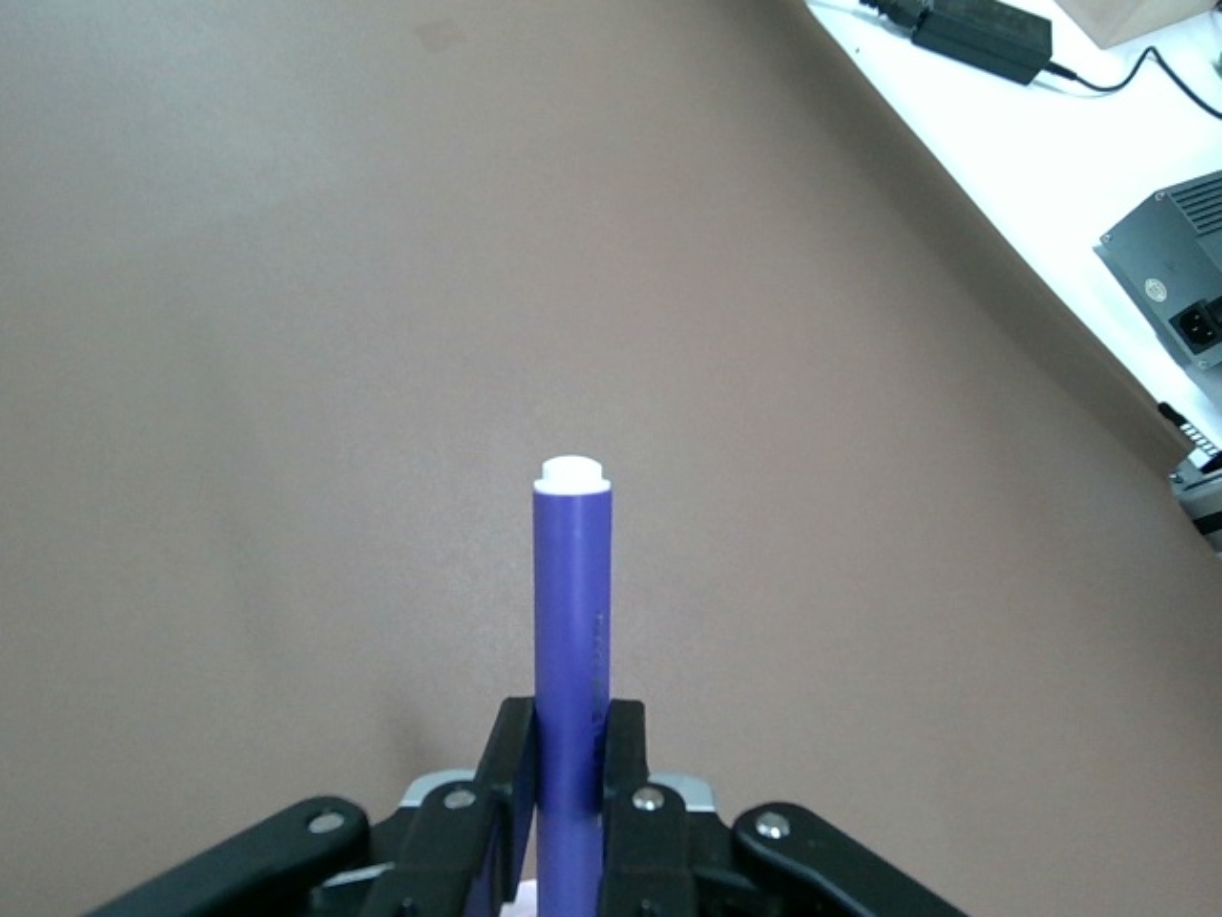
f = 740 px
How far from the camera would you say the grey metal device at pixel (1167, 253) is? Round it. About 49 cm.
